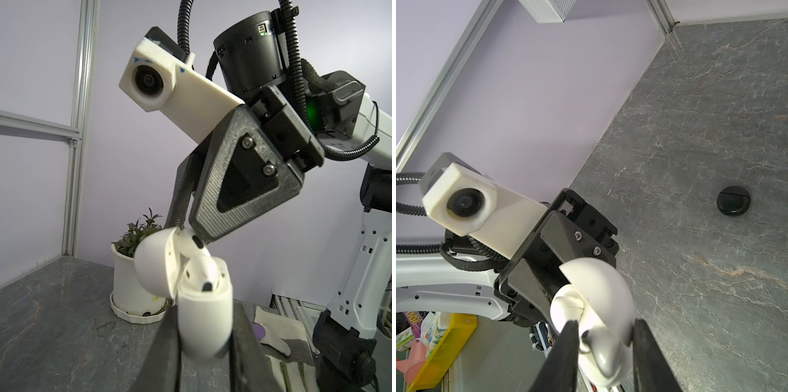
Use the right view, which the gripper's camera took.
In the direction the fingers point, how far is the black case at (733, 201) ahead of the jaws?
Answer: Roughly 27 cm.
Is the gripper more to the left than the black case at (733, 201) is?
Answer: Yes.
